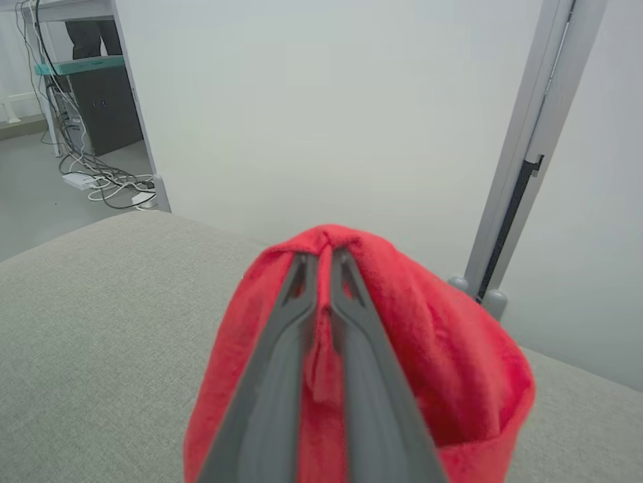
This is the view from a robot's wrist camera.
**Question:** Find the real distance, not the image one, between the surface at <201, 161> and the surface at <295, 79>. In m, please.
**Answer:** Straight line: 0.412 metres.

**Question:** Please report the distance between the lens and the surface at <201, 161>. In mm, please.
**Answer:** Somewhere near 917 millimetres.

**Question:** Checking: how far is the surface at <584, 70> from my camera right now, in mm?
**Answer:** That's 397 millimetres.

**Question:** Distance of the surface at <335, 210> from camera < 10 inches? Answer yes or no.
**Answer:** no

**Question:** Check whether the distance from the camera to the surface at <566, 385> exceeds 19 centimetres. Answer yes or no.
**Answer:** yes

